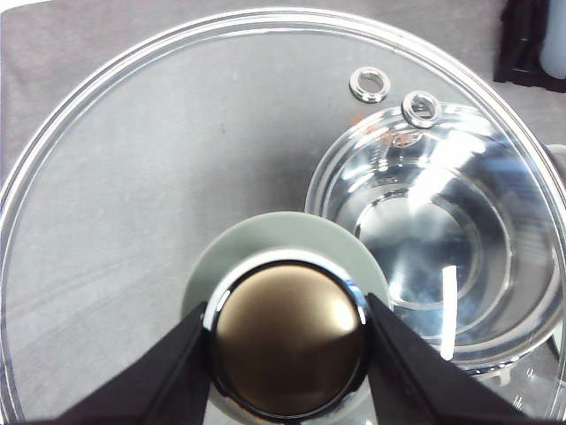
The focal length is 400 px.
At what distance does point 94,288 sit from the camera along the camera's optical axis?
495mm

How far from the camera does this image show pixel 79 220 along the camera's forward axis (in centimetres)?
52.7

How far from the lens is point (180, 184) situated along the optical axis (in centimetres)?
53.5

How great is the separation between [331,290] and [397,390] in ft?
0.096

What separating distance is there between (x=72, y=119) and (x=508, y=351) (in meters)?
0.348

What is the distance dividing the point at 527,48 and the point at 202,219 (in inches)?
18.05

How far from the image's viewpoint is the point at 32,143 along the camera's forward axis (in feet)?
0.516

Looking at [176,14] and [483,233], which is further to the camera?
[176,14]

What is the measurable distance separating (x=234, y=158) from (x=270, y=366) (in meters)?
0.460

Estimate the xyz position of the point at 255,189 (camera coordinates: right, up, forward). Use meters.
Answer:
(-0.051, 0.029, 0.526)

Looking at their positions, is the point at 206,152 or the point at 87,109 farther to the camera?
the point at 206,152

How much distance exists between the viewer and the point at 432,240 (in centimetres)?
46.4

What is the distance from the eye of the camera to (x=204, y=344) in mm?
102

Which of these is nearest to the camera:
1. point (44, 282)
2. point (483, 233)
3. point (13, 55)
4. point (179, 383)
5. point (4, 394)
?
point (179, 383)

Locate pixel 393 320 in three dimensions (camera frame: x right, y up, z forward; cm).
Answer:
(2.6, -2.9, 10.6)

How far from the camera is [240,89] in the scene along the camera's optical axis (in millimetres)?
579

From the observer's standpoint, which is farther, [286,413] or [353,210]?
[353,210]

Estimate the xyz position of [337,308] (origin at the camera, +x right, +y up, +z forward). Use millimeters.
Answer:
(11, -25, 106)

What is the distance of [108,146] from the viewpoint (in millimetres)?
562

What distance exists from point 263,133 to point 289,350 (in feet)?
1.556

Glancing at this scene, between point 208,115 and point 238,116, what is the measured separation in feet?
0.141

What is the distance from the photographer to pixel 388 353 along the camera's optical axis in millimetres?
91

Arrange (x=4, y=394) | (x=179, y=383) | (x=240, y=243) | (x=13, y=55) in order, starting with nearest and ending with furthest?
(x=179, y=383) < (x=240, y=243) < (x=4, y=394) < (x=13, y=55)
